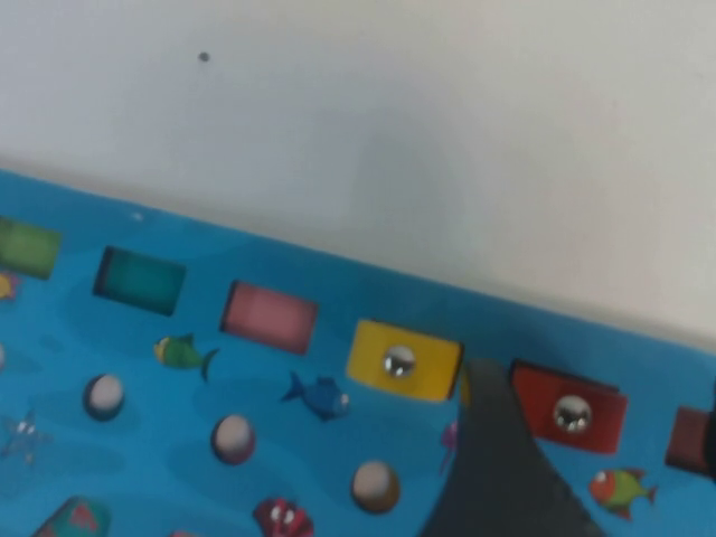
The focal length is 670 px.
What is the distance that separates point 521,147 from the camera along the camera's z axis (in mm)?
190

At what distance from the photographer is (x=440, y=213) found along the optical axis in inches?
7.46

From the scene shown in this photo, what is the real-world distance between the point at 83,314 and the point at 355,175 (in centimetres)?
8.6

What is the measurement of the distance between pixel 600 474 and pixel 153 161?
15.0 cm

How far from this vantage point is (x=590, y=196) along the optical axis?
0.187 m

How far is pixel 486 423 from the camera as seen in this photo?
0.089 m

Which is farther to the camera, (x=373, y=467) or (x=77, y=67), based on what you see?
(x=77, y=67)

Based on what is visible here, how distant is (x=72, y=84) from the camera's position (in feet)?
0.681

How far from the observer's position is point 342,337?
180 mm

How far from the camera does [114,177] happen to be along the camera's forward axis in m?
0.203

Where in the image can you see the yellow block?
(403, 360)

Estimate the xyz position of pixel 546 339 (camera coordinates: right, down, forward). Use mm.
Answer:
(51, 16, 174)

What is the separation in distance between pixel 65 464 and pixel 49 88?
112mm

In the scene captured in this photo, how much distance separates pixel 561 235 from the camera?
187mm

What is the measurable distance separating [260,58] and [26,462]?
0.132 metres

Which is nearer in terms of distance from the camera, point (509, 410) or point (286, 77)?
point (509, 410)

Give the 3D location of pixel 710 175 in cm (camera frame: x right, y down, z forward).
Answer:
(9.6, -2.7, 18.2)
